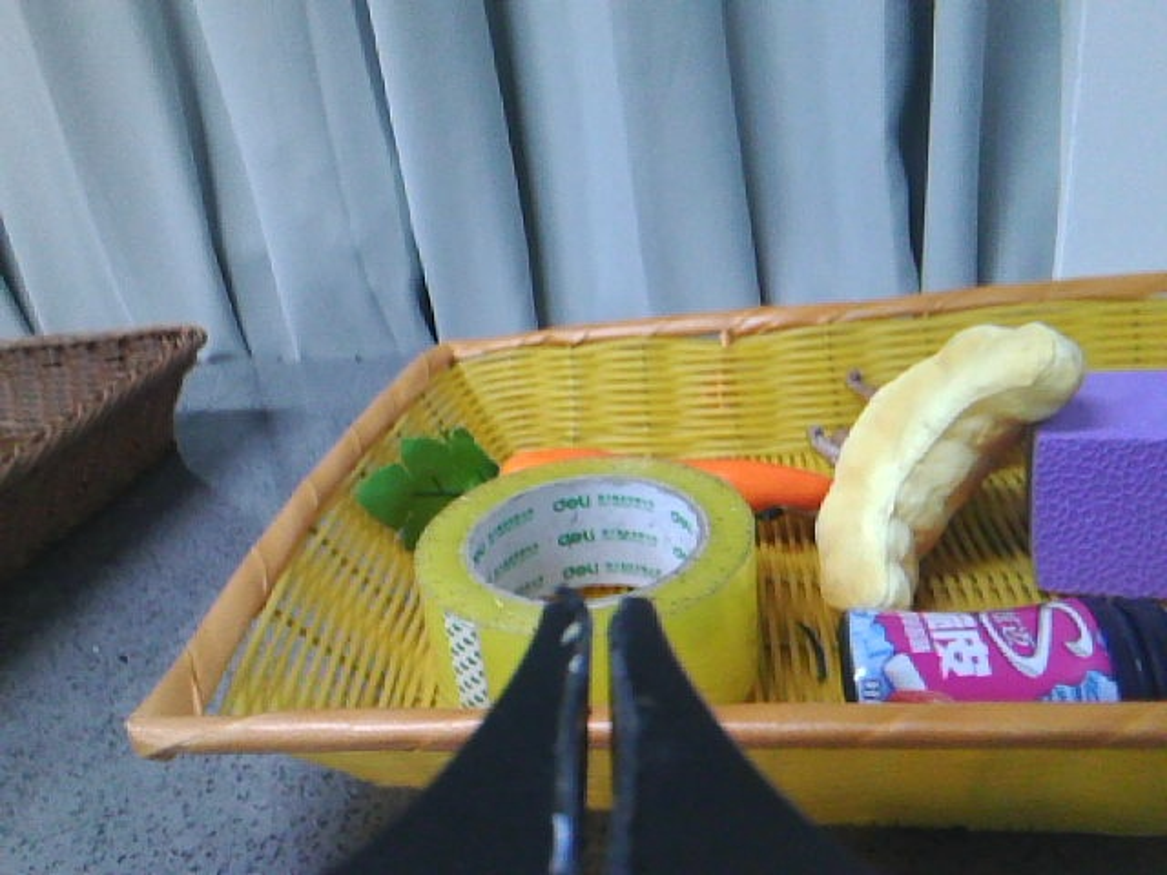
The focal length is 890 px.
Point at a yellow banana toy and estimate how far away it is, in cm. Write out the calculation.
Position in the image: (929, 458)
Edge pixels: (821, 594), (1028, 323)
Size in the image = √((1028 - 821)² + (594 - 323)²) = 341 px
True size ≈ 11.5 cm
Depth = focal length · true size / size in the image = 890 · 11.5 / 341 = 30.0 cm
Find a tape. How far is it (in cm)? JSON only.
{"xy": [588, 567], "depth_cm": 34.9}
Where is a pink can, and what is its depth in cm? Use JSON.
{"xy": [996, 651], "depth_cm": 22.6}
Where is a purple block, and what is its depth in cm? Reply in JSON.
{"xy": [1102, 483], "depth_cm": 29.3}
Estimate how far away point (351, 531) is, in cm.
33.3
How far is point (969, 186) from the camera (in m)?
0.562
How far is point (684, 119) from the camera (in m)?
0.574
